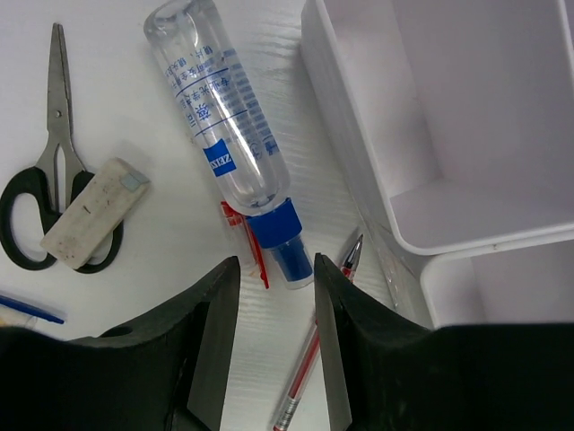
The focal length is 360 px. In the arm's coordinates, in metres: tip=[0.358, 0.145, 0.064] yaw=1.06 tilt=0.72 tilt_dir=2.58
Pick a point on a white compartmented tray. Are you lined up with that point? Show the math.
White compartmented tray: at (463, 152)
Spot straight below the gripper: (276, 254)
Offset right in the picture ≈ 0.081 m
Offset up in the picture ≈ 0.045 m
Picture right, in the arm's axes = (cos(yaw), sin(yaw)) = (cos(1.06), sin(1.06)) = (0.489, 0.872)
Picture up, in the arm's axes = (-sin(yaw), cos(yaw)) = (-0.872, 0.489)
Move = offset right · picture right + offset up · picture up = 0.081 · (0.489, 0.872) + 0.045 · (-0.872, 0.489) = (0.000, 0.093) m
Goal = tip + move = (0.358, 0.145) + (0.000, 0.093) = (0.358, 0.238) m
Length of the move = √(0.000² + 0.093²) = 0.093 m
Lined up (within 0.02 m)? 0.093 ≥ 0.02, so no
